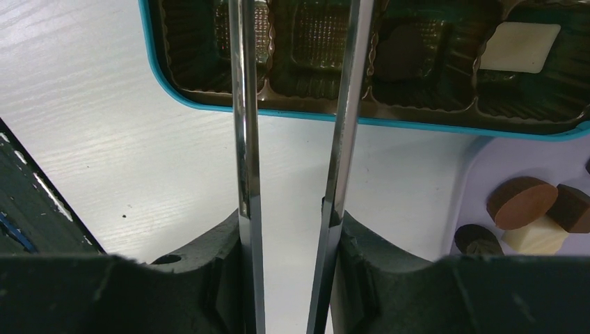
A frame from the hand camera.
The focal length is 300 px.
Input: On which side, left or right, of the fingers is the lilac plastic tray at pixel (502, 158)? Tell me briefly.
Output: Right!
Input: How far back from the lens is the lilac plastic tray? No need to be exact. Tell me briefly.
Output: Roughly 18 centimetres from the viewpoint.
